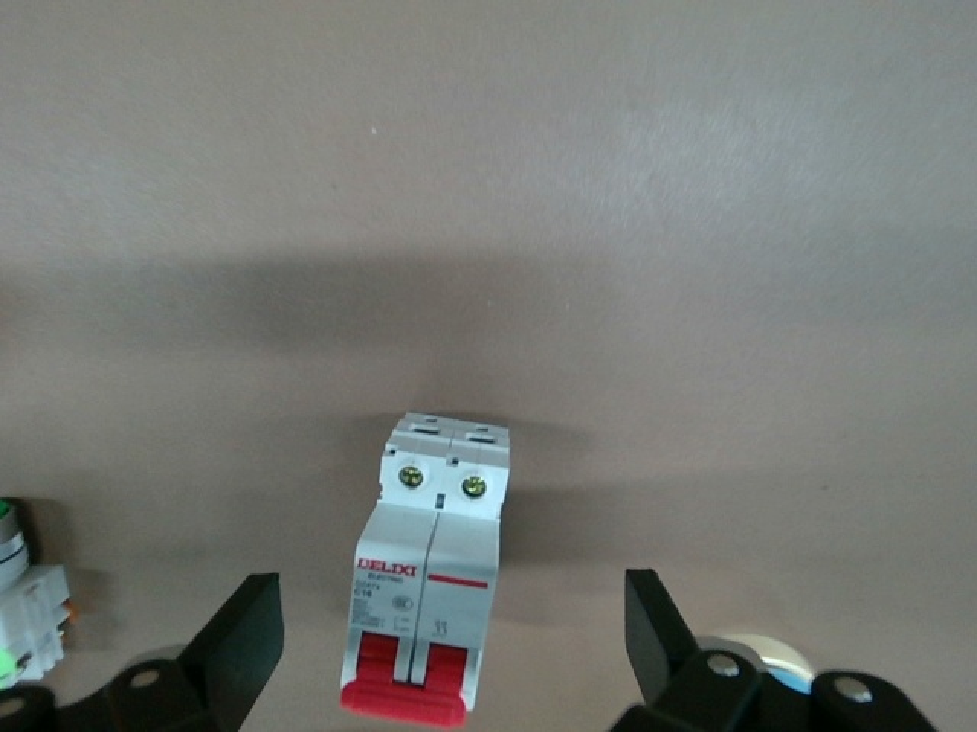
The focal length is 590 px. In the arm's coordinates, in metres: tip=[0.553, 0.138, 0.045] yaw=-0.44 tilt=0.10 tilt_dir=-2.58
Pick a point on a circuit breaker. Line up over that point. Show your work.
Circuit breaker: at (425, 571)
Where the gripper would land: (453, 583)
Gap right in the picture ≈ -0.006 m
Gap up in the picture ≈ 0.012 m
Picture right, in the arm's axes = (cos(yaw), sin(yaw)) = (cos(-0.44), sin(-0.44)) = (0.905, -0.426)
Picture up, in the arm's axes = (-sin(yaw), cos(yaw)) = (0.426, 0.905)
Move = gap right × picture right + gap up × picture up = -0.006 × (0.905, -0.426) + 0.012 × (0.426, 0.905) = (0.000, 0.013) m
Target = tip + move = (0.553, 0.138) + (0.000, 0.013) = (0.553, 0.151) m
Length of the move = √(0.000² + 0.013²) = 0.013 m
Already lined up (within 0.02 m)? 0.013 < 0.02, so yes
